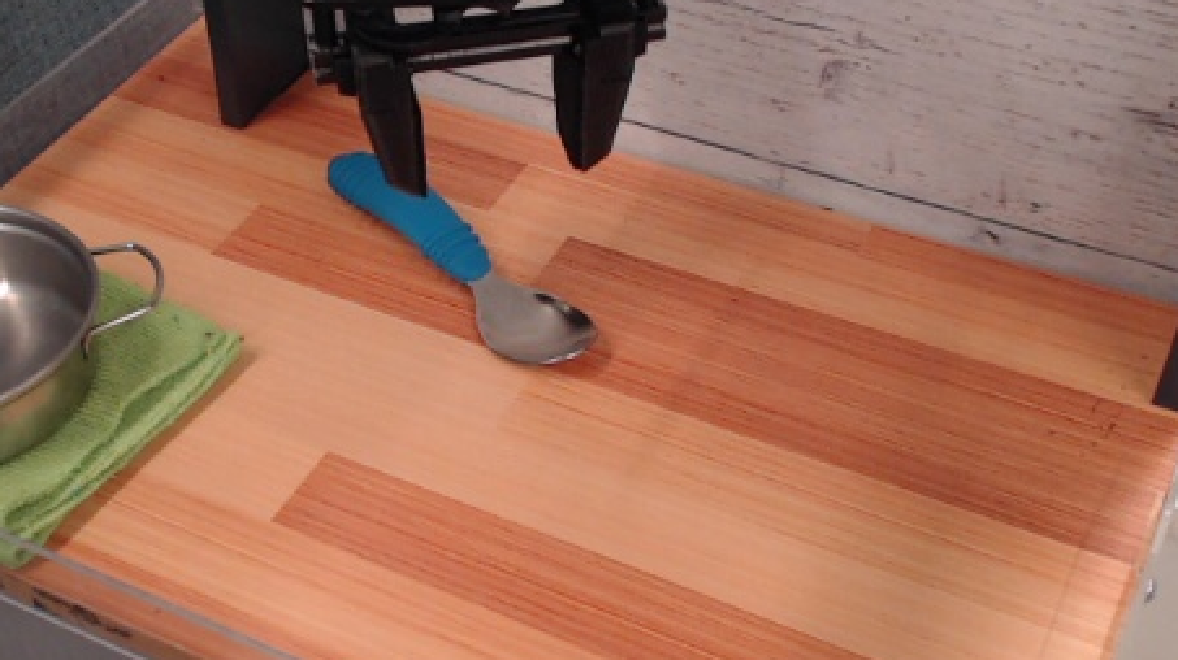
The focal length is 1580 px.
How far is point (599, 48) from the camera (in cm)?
44.0
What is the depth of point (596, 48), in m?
0.440
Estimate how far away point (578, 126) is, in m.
0.466
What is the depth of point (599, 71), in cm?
44.6
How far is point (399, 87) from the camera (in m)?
0.435
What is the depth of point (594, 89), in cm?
45.0
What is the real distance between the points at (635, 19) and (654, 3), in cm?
0.8
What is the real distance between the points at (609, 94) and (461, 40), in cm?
4.6
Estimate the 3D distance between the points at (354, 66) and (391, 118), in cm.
1.8
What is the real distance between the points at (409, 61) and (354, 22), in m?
0.019
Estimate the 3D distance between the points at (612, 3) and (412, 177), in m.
0.076
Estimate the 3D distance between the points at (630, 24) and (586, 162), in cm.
4.9
